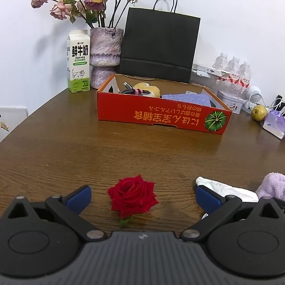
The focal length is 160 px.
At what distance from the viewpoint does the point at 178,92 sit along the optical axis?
0.560 metres

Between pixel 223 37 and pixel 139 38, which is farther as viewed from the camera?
pixel 223 37

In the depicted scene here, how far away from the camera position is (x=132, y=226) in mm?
176

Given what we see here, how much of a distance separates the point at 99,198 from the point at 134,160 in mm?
96

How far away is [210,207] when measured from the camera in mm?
109

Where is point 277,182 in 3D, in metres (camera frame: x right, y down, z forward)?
(0.214, 0.061, 0.188)

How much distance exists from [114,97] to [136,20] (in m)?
0.343

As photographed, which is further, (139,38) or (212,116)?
(139,38)

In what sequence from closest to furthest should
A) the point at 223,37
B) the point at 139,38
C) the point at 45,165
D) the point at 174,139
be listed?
the point at 45,165
the point at 174,139
the point at 139,38
the point at 223,37

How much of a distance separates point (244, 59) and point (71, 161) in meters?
0.779

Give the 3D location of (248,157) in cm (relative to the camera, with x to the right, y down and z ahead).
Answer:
(25.3, 3.4, 32.9)

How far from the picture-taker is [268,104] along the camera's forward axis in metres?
0.670

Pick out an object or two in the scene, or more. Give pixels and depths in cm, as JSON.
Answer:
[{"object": "black paper bag", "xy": [160, 43], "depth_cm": 49.0}, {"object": "red rose", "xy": [132, 198], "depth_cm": 17.6}, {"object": "milk carton", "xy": [78, 63], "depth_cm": 49.3}, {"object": "red cardboard box", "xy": [162, 114], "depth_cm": 36.9}]

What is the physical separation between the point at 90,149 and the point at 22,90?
2.516 ft

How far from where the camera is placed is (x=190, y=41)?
46.7 cm

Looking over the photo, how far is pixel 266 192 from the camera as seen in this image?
0.655 ft

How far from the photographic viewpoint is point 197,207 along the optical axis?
0.208 meters

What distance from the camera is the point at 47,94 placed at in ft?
2.353
